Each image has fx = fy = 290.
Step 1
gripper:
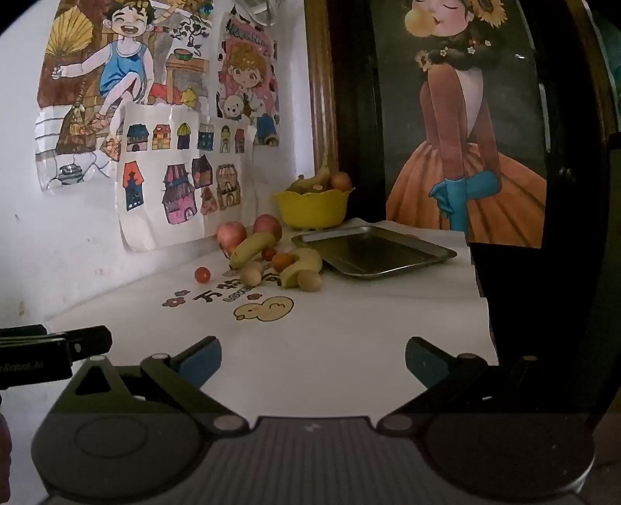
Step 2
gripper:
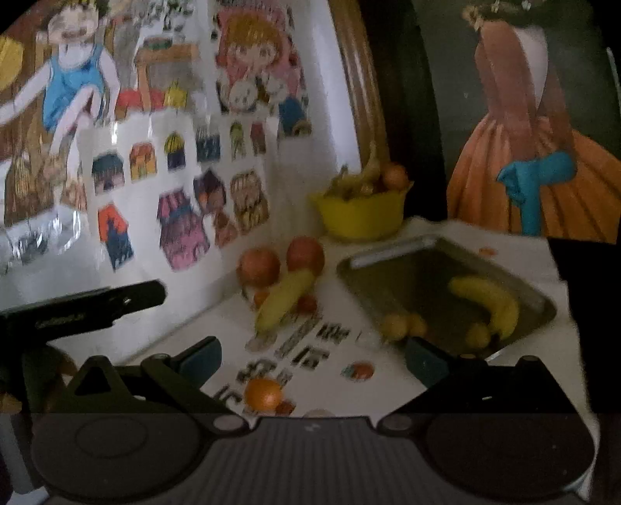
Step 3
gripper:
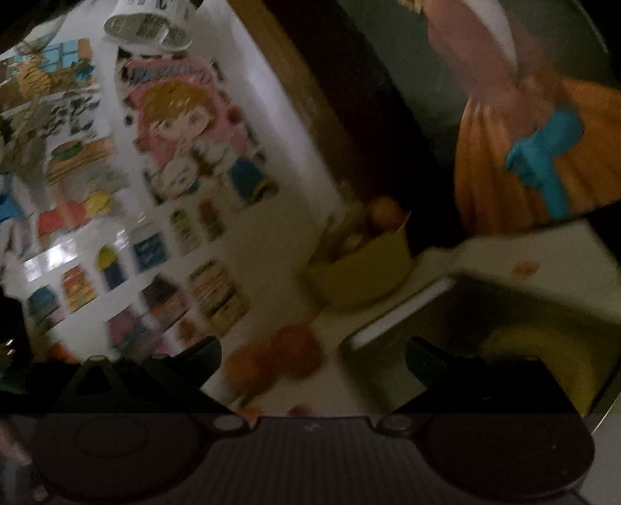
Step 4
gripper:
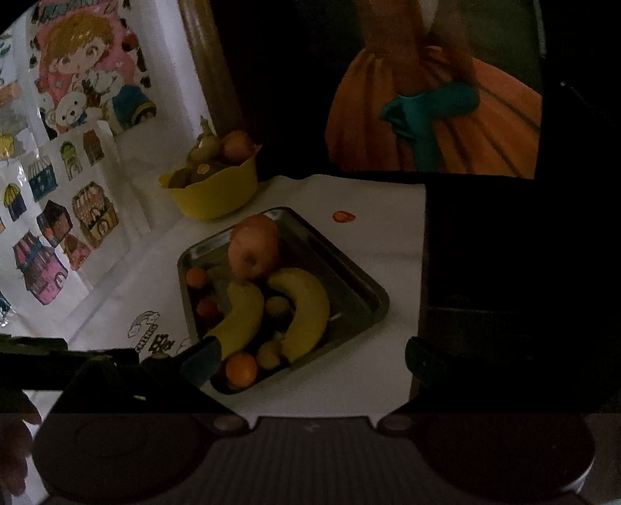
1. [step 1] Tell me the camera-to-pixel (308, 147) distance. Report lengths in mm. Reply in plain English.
Seen from the camera, pixel (308, 147) lies at a depth of 826 millimetres.
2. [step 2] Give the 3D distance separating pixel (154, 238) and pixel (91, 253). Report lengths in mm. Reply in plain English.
The actual distance between pixel (154, 238) and pixel (91, 253) is close to 93 millimetres.
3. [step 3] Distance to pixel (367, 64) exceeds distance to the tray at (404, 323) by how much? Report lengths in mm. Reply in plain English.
Behind the tray at (404, 323), at a greater camera distance, sits pixel (367, 64), by 243 millimetres.
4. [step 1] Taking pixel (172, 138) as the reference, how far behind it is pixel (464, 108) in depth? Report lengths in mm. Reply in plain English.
How much farther pixel (464, 108) is than pixel (172, 138) from the camera: 315 millimetres.
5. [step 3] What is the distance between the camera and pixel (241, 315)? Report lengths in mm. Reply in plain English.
The depth of pixel (241, 315) is 421 millimetres.
